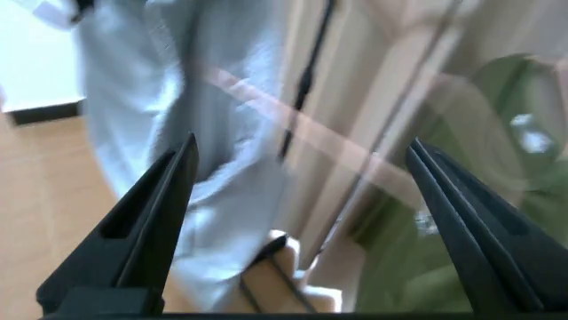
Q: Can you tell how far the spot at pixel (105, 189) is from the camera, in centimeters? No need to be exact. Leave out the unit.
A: 140
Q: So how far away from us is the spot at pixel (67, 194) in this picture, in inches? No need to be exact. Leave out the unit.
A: 54
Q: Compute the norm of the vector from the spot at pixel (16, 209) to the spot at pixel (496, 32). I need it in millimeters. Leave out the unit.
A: 1784
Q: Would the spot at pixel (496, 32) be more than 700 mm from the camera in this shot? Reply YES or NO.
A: NO.
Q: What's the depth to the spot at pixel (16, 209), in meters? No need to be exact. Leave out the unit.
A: 1.26
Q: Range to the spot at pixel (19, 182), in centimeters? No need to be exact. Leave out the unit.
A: 136
